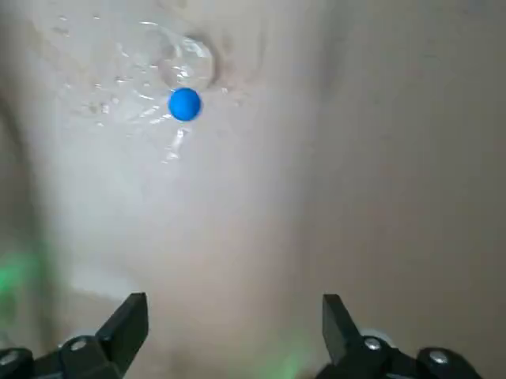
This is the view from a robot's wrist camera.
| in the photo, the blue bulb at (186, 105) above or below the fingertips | Above. |
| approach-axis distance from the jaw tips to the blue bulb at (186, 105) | 8in. |
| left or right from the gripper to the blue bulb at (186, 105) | Left. |
